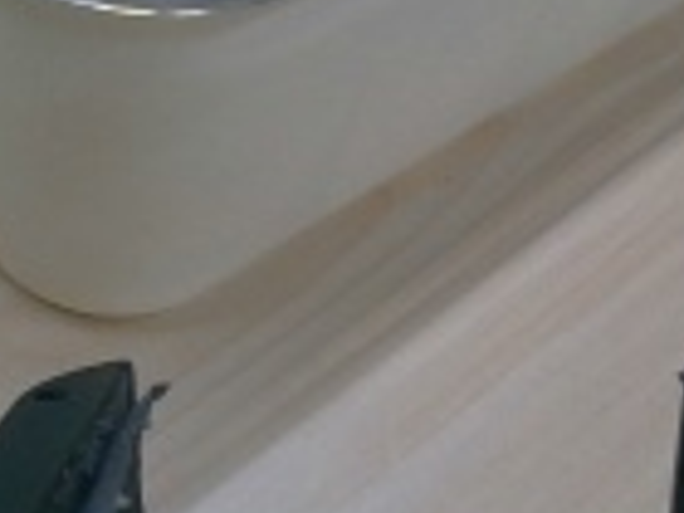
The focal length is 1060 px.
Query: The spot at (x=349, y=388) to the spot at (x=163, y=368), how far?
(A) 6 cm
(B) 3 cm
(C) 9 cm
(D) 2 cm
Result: (B)
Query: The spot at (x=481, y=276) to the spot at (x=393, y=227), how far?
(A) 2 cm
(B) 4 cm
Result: (A)
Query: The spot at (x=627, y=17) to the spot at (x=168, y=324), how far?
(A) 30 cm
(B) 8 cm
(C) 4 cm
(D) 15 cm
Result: (D)
